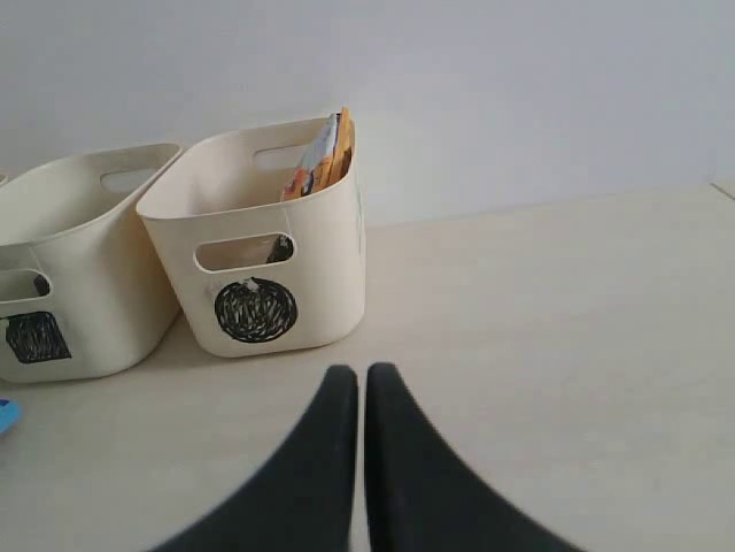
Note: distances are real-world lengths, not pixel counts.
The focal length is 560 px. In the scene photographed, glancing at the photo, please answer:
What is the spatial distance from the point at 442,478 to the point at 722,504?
309 millimetres

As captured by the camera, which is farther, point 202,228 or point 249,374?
point 249,374

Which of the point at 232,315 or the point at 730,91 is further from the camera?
the point at 730,91

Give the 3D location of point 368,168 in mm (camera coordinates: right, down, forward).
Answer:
(3, -97, 658)

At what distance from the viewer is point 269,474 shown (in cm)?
7.6

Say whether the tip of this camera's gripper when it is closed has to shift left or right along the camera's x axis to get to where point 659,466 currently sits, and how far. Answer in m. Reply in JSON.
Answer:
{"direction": "right", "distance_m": 0.171}

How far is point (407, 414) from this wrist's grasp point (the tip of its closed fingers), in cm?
2.8

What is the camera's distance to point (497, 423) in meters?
0.379

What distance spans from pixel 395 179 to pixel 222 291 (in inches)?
11.15

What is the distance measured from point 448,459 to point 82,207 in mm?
688

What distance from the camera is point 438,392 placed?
0.415m

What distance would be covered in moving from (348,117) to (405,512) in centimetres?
49.2

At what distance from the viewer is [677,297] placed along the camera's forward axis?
0.471 m

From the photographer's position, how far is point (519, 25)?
22.72 inches

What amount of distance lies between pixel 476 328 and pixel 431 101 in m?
0.269

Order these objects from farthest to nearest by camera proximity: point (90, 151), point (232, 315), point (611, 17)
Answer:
point (90, 151)
point (611, 17)
point (232, 315)

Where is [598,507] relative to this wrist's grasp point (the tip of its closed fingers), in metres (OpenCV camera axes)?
(0.129, 0.108, 0.193)

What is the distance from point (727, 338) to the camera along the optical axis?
41.8 cm

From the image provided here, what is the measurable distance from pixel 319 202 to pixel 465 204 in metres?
0.297

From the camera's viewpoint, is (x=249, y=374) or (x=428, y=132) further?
(x=428, y=132)

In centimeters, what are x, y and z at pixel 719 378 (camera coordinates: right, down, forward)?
(23.7, 8.5, 38.3)

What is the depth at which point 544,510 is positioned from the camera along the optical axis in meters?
0.317

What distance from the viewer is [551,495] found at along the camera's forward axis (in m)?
0.325

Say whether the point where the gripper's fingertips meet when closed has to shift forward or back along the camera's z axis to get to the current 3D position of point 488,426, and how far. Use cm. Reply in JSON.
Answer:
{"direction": "forward", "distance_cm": 25.9}

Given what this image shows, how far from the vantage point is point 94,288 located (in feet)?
1.513

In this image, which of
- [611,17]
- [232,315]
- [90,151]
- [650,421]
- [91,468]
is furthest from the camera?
[90,151]

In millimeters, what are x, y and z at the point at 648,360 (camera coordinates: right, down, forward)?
(203, 78, 410)
